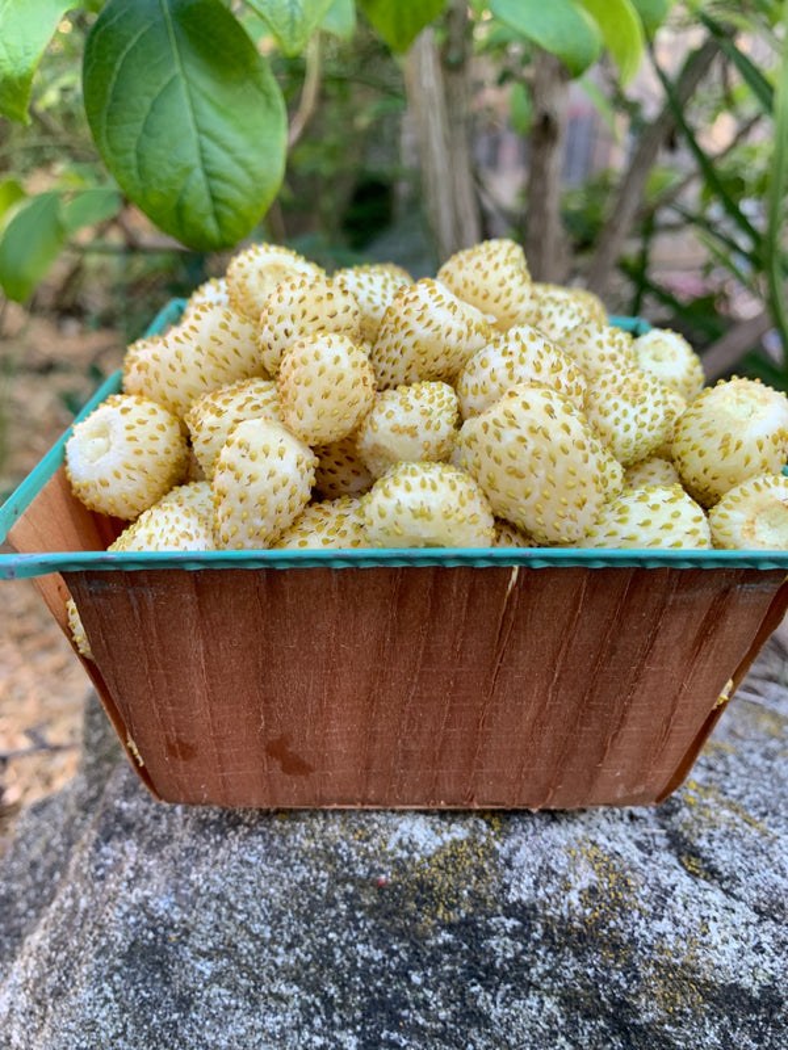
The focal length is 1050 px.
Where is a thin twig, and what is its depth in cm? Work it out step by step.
Location: (307, 91)
Edge pixels: (290, 148), (319, 34)
Size in the image = sqrt((319 - 290)^2 + (148 - 34)^2) = 118 px
Actual size ≈ 8.2 cm
Distance from the camera = focal length * actual size / size in the image = 1050 * 8.2 / 118 = 73.0 cm
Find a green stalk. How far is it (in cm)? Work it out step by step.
Location: (707, 164)
Edge pixels: (653, 63), (757, 251)
Size in the image = sqrt((757 - 653)^2 + (251 - 63)^2) = 215 px
Actual size ≈ 14.2 cm
Distance from the camera = focal length * actual size / size in the image = 1050 * 14.2 / 215 = 69.3 cm
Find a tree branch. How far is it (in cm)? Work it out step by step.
Location: (641, 173)
Edge pixels: (589, 286), (707, 40)
Size in the image = sqrt((707 - 589)^2 + (286 - 40)^2) = 273 px
Actual size ≈ 21.2 cm
Distance from the camera = focal length * actual size / size in the image = 1050 * 21.2 / 273 = 81.5 cm
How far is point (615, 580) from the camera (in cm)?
43.4
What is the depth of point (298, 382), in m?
0.45
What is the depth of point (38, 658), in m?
0.91
